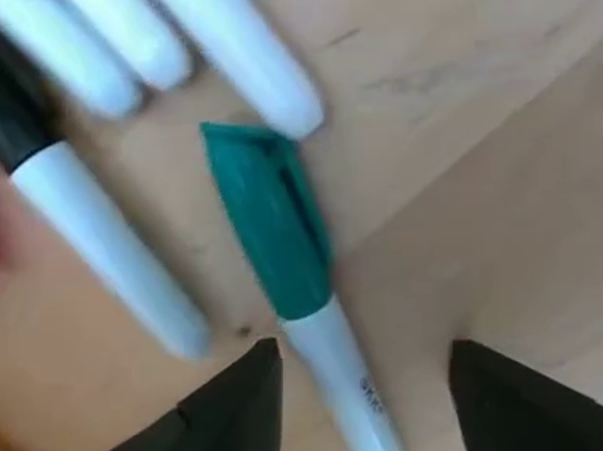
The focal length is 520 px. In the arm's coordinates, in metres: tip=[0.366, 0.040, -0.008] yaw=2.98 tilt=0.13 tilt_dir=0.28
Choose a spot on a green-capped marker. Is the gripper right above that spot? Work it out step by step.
Green-capped marker: pixel (309, 301)
Going straight down, the gripper lands at: (364, 358)
Gap right in the picture ~ -0.011 m
Gap up in the picture ~ 0.015 m
Picture right, in the arm's axes = (cos(yaw), sin(yaw)) = (cos(2.98), sin(2.98)) = (-0.987, 0.161)
Picture up, in the arm's axes = (-sin(yaw), cos(yaw)) = (-0.161, -0.987)
Move = gap right * picture right + gap up * picture up = -0.011 * (-0.987, 0.161) + 0.015 * (-0.161, -0.987) = (0.008, -0.017) m
New position = tip + move = (0.366, 0.040) + (0.008, -0.017) = (0.374, 0.023) m
Length of the move = sqrt(0.008**2 + (-0.017)**2) = 0.019 m
Lined up (within 0.02 m)? 0.019 < 0.02, so yes
